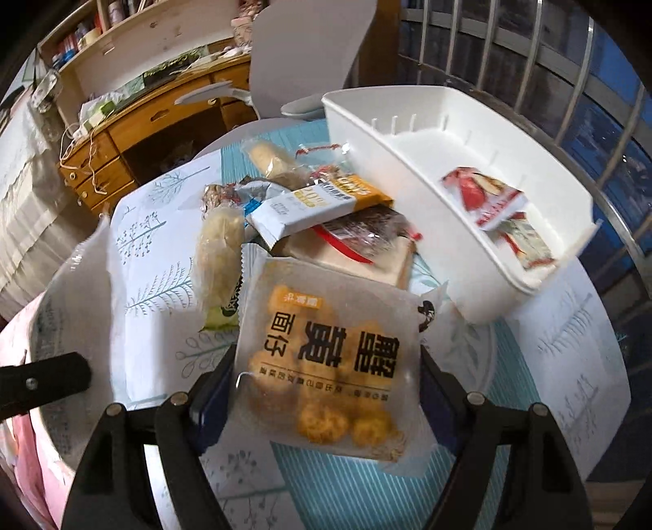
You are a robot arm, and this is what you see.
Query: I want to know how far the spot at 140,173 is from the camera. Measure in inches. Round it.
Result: about 35 in
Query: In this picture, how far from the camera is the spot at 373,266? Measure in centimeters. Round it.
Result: about 22 cm
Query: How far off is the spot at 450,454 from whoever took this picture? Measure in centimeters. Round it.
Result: about 14 cm
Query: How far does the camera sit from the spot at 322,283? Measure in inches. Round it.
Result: about 4 in
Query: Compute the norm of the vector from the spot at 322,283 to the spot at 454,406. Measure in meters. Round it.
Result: about 0.08 m
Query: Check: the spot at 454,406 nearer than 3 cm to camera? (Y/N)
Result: N
